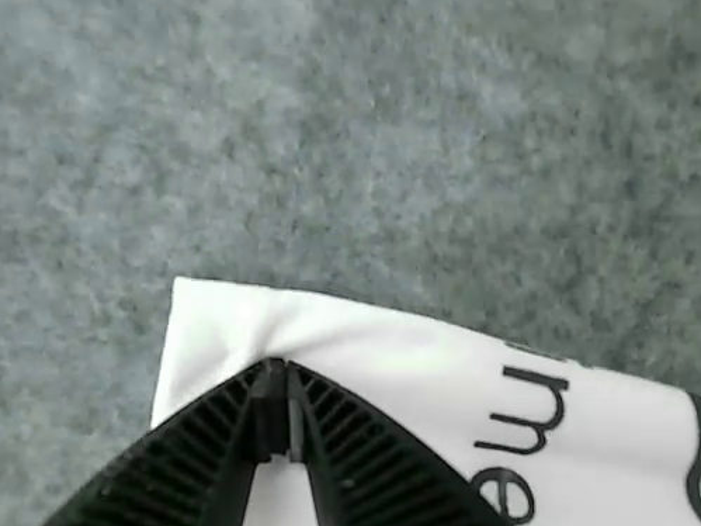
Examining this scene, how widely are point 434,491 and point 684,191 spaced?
7.9cm

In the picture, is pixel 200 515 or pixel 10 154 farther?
pixel 10 154

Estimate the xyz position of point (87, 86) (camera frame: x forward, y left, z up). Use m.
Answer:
(0.118, 0.049, 0.033)

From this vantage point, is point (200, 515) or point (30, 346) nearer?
point (200, 515)

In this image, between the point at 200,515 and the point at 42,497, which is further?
the point at 42,497

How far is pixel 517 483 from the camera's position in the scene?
0.127 m

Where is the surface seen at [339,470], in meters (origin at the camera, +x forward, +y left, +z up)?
(0.097, 0.002, -0.031)

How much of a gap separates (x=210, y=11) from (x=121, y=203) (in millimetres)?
40

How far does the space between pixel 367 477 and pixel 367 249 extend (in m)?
0.044

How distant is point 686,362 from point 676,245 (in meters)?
0.022

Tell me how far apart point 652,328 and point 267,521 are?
8.4 centimetres

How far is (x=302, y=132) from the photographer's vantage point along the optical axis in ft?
0.398

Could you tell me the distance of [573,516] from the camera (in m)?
0.129

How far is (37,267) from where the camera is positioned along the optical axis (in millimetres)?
117

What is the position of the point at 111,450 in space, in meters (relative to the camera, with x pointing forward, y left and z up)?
(0.118, 0.045, -0.035)

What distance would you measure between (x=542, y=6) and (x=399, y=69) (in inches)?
1.17

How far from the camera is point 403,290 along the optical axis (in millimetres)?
124

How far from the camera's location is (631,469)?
0.422 feet

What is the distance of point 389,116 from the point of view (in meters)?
0.123

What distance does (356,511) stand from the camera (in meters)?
0.088

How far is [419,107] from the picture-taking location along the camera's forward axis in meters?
0.123
